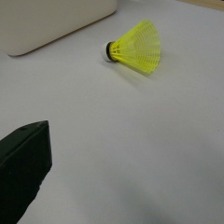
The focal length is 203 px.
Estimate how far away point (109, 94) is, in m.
0.249
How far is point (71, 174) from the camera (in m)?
0.183
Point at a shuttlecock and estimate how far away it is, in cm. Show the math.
Location: (135, 48)
Edges: (124, 34), (150, 73)
Size in pixels = sqrt((150 - 124)^2 + (73 - 34)^2) = 47 px
Physical size: about 6.0 cm
Distance = focal length * physical size / size in pixels = 203 * 6.0 / 47 = 25.9 cm
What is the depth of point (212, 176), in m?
0.164
